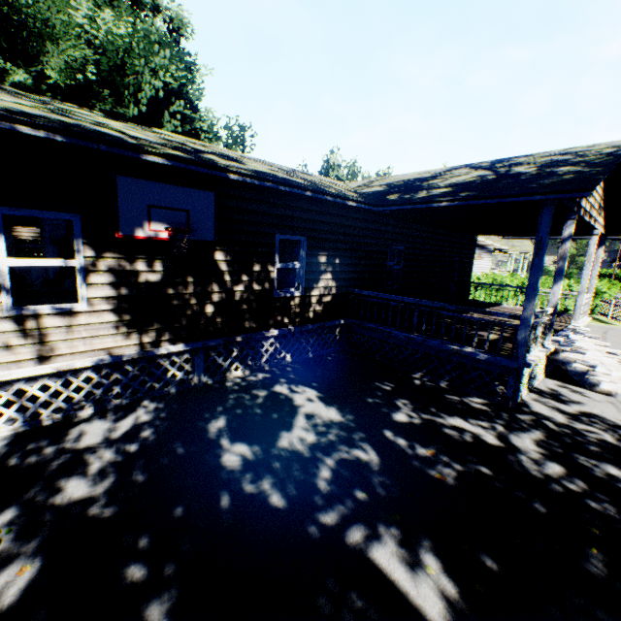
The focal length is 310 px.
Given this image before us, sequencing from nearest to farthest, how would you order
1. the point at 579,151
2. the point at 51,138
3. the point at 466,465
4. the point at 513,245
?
the point at 51,138, the point at 466,465, the point at 579,151, the point at 513,245

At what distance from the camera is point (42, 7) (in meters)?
17.8

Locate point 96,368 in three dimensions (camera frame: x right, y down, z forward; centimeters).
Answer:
(-396, 107, 575)

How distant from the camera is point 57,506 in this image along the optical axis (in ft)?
12.2

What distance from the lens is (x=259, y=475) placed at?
4426 mm

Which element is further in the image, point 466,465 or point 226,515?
point 466,465

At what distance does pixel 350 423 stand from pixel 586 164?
7.70 metres

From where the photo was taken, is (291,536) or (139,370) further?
(139,370)

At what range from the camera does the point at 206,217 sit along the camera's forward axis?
6164 mm

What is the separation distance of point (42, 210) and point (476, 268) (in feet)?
106

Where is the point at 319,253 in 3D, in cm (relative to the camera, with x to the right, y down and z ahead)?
(26, -163, 892)

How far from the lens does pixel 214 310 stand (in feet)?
23.1

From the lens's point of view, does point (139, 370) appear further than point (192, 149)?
Yes

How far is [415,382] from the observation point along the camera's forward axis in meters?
8.04

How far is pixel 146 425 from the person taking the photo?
5488 millimetres

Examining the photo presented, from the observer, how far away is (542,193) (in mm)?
5672

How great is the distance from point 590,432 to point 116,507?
820cm

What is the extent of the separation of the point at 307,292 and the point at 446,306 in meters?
3.69

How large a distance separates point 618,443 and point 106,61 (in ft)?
98.6

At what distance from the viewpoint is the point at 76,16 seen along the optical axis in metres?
20.7

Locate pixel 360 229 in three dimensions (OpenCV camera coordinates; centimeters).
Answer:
(160, -260, 995)

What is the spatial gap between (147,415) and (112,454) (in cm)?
113

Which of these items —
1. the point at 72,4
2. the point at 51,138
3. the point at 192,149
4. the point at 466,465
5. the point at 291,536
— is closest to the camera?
the point at 291,536
